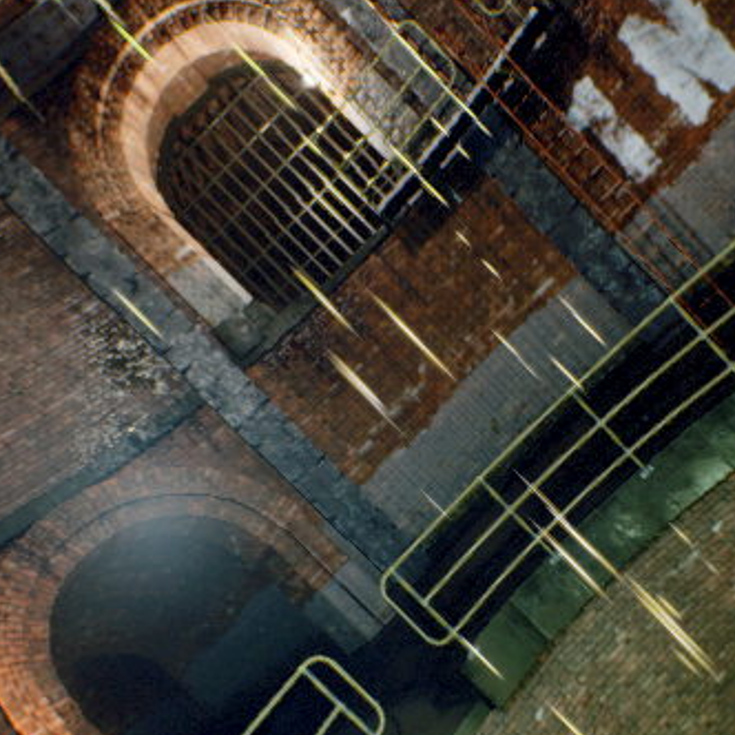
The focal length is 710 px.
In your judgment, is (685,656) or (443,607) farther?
(443,607)

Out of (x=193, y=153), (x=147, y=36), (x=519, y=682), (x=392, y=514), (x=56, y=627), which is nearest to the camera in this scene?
(x=519, y=682)

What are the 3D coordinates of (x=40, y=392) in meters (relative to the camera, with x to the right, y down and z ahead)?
(-4.40, 0.48, 10.84)

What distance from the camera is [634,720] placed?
24.7ft

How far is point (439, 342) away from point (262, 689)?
9.80 m

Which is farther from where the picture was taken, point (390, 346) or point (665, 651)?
point (390, 346)

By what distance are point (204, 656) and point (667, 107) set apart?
15070 millimetres

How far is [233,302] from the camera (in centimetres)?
1188

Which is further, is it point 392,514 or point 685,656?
point 392,514

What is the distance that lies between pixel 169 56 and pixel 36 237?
3533mm

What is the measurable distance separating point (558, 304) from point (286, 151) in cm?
1044

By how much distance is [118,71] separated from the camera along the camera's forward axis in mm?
12486

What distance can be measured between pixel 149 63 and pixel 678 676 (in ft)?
38.6

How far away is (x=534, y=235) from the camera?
36.1ft

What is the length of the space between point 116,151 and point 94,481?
17.0ft

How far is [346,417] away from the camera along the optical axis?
37.6 ft

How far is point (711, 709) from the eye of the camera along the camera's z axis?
7.52 metres

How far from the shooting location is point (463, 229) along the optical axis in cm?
1139

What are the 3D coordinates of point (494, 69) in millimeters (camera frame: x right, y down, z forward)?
(1724, -3722, 9690)

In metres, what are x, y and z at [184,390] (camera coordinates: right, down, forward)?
(-2.63, 0.46, 11.35)

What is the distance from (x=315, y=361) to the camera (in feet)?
38.2

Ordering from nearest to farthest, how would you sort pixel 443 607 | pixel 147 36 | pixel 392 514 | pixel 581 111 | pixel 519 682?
pixel 519 682
pixel 443 607
pixel 581 111
pixel 392 514
pixel 147 36

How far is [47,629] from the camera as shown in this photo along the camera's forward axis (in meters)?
9.08
